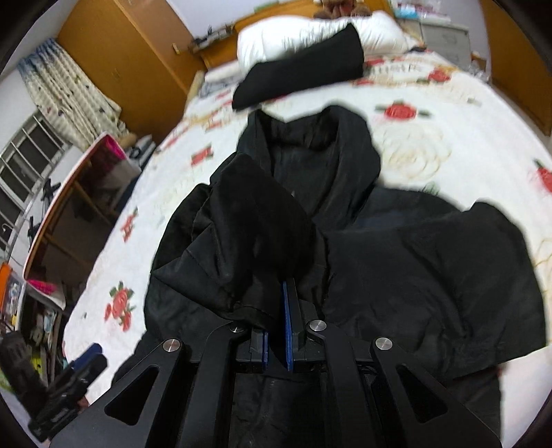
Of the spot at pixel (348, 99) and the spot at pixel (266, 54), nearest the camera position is the spot at pixel (348, 99).
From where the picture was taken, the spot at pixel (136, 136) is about 123.7 cm away.
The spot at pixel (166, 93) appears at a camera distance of 108.3 cm.
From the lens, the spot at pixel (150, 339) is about 23.9 cm away.
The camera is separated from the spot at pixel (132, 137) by 121.8 cm.
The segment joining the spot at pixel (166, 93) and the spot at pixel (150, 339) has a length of 149.2 cm.
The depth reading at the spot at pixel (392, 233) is 17.8 cm.
